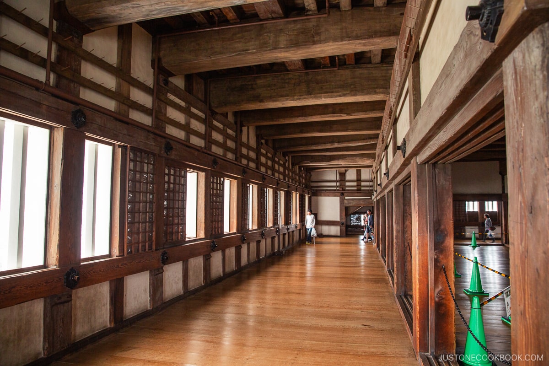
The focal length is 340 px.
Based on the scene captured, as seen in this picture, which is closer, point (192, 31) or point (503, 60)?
point (503, 60)

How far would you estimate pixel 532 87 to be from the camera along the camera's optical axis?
0.97 meters

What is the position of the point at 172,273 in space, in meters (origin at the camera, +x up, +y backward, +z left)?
(-1.24, -4.69, 1.39)

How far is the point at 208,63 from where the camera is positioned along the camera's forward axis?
4.40 metres

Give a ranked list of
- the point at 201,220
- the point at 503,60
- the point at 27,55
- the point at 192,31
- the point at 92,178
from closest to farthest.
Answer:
the point at 503,60
the point at 27,55
the point at 92,178
the point at 192,31
the point at 201,220

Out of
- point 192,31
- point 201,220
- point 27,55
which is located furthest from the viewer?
point 201,220

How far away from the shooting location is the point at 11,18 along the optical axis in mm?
2553

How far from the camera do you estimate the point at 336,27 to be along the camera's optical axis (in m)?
3.88

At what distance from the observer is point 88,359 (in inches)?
115

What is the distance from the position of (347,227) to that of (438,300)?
51.7ft

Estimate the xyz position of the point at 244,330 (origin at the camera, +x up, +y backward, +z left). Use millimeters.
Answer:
(-1590, -3703, 324)

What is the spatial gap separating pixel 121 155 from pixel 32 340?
185 cm

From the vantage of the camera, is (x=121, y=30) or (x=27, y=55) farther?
(x=121, y=30)

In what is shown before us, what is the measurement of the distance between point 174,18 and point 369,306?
4527 millimetres

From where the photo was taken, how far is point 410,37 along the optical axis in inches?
110

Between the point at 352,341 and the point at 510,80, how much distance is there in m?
2.99

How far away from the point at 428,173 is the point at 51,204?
3163mm

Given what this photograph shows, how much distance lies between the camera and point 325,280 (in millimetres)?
6297

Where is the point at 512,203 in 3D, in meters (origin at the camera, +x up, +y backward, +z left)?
(-0.07, -1.12, -0.78)

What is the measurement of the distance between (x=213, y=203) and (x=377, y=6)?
3910 millimetres

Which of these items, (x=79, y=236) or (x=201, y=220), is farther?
(x=201, y=220)

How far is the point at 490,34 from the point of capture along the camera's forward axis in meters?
1.08

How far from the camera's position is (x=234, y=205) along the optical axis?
6.95 meters
